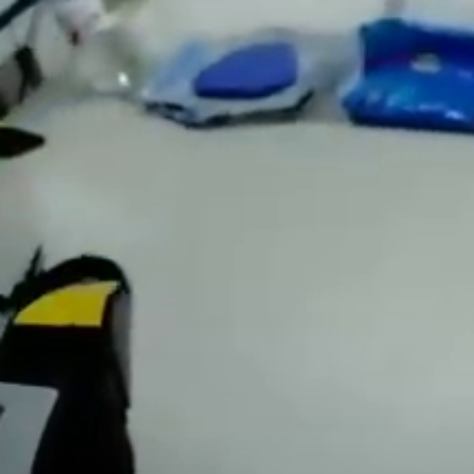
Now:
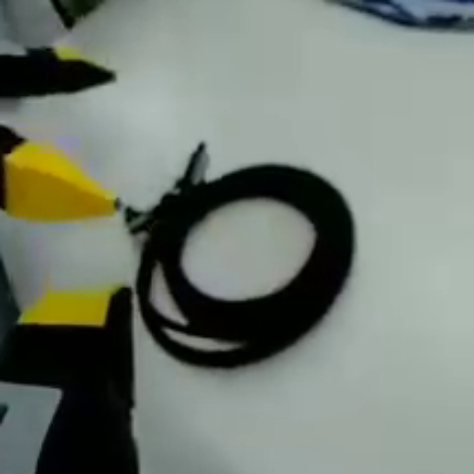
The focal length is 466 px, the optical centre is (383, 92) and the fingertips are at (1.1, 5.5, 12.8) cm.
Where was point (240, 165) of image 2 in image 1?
[67, 257]
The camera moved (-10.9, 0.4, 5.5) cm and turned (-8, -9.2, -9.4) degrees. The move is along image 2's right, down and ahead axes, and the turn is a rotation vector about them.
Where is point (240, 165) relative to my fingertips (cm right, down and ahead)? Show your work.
Match in image 1: (67, 257)
Lens distortion: too large to triangulate
Depth ≈ 25.0 cm
Right of the camera ≈ -8.0 cm
Down from the camera ≈ 4.1 cm
Offset = (right, down, depth) − fingertips = (-8.0, 4.1, 25.0) − (1.1, 5.5, 12.8) = (-9.1, -1.4, 12.2) cm
Is that point where the fingertips would close? no
